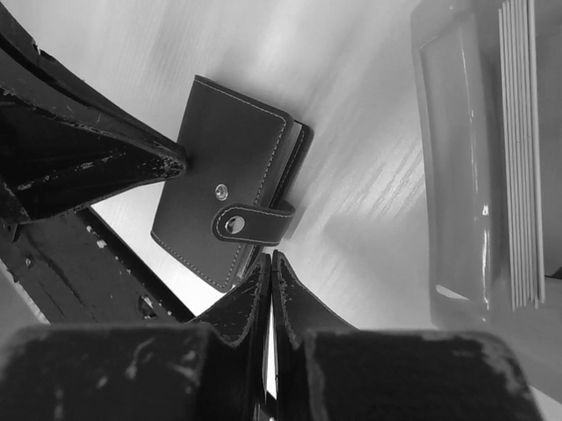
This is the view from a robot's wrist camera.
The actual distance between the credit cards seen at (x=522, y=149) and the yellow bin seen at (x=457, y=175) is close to 2.5 cm.
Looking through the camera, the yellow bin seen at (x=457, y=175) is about 11.6 cm away.
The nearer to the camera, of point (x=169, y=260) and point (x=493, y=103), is point (x=493, y=103).
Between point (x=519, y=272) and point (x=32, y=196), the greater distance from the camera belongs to point (x=32, y=196).
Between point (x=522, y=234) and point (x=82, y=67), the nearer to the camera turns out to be point (x=522, y=234).
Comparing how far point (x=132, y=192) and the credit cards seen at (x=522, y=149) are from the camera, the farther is point (x=132, y=192).
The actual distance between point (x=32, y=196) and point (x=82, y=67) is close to 15.7 cm.
